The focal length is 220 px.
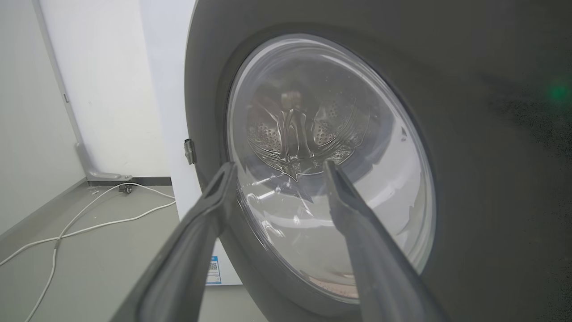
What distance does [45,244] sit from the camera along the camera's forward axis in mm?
758

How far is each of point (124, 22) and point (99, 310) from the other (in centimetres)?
98.6

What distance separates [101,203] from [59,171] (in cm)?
21.8

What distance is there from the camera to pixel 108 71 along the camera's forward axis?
903 millimetres

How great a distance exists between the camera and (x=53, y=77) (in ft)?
2.879

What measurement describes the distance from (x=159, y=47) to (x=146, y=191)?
3.177 feet

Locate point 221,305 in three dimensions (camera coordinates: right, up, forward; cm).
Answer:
(-17.1, -40.9, 58.9)

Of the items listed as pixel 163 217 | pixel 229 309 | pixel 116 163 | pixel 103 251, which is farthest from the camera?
pixel 116 163

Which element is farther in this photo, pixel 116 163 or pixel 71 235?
pixel 116 163

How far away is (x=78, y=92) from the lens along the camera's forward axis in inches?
36.74

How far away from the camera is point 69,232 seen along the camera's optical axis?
82.3 cm

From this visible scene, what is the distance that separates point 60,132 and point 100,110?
187 millimetres

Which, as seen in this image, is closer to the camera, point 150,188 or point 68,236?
point 68,236

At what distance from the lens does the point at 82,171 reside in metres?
1.054

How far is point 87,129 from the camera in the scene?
1008 mm

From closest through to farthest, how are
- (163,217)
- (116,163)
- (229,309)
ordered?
(229,309)
(163,217)
(116,163)

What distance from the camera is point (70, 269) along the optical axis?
0.678 m

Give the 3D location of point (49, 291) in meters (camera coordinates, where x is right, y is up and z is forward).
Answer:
(-0.698, -0.407, 0.604)

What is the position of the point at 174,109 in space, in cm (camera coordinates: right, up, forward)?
(-20.0, 8.3, 39.9)

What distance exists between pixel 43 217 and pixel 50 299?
436 mm

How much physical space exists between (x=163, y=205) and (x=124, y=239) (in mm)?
219

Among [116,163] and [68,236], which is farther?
[116,163]

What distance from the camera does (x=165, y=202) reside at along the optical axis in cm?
102.6
